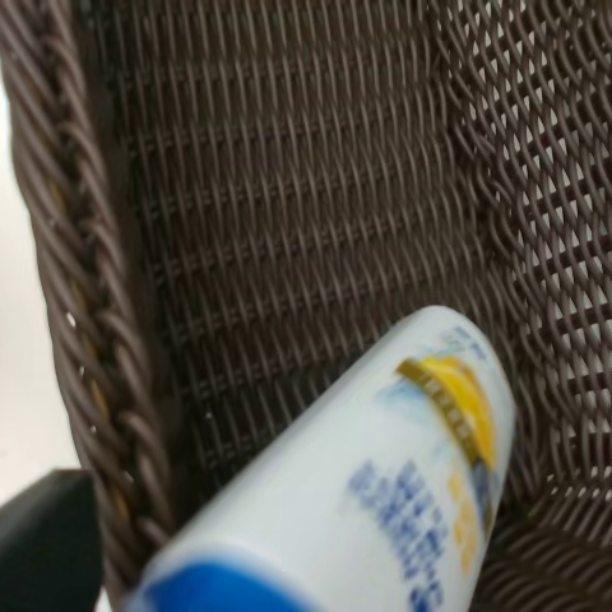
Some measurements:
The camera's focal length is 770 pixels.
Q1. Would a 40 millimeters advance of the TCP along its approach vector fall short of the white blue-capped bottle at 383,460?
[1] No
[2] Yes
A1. 2

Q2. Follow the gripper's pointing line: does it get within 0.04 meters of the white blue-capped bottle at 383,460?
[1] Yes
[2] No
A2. 1

